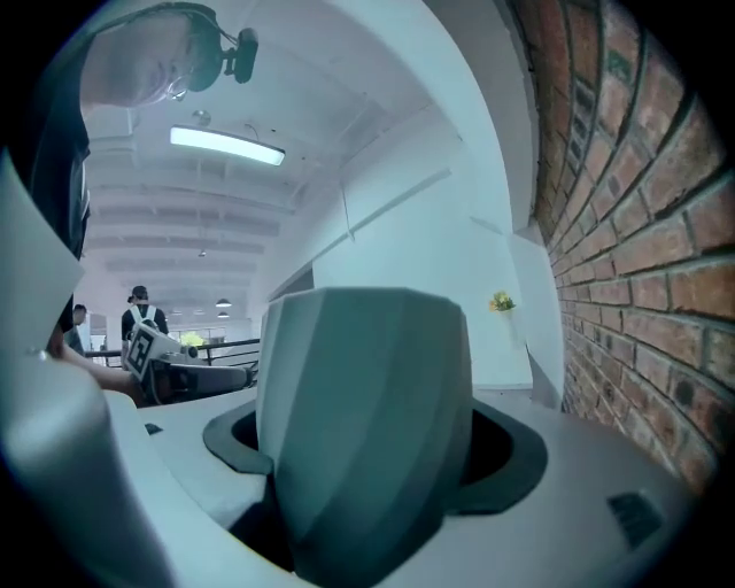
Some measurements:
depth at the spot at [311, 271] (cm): 300.2
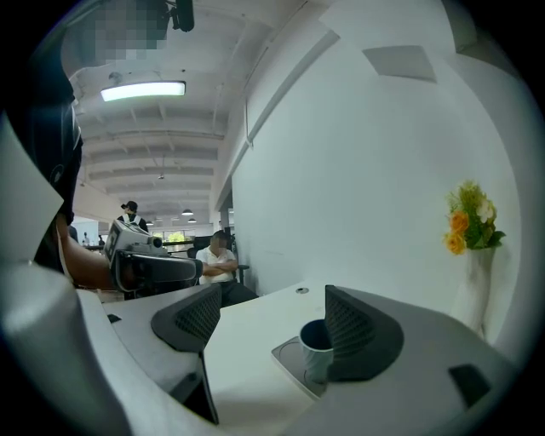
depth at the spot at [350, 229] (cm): 47.6
